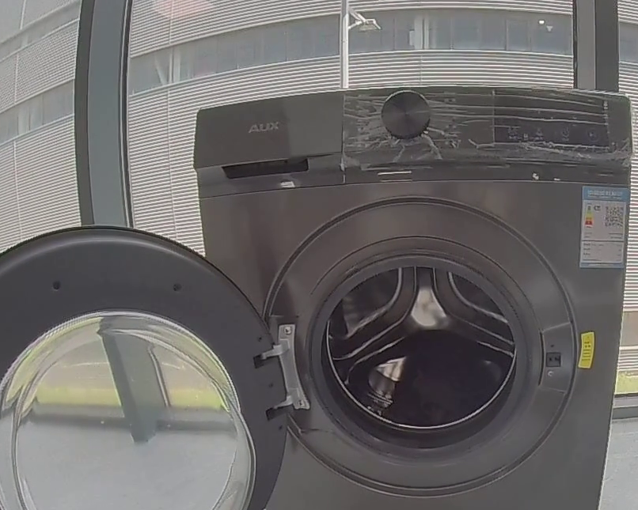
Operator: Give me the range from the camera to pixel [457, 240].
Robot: Roughly 51.6 cm from the viewpoint.
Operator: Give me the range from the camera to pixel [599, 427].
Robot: Roughly 47.3 cm from the viewpoint.
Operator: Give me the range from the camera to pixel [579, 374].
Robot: Roughly 47.6 cm from the viewpoint.
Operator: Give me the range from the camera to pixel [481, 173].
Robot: Roughly 48.5 cm from the viewpoint.
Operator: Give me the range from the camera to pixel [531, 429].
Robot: Roughly 51.1 cm from the viewpoint.
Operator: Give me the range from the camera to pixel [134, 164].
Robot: Roughly 143.2 cm from the viewpoint.
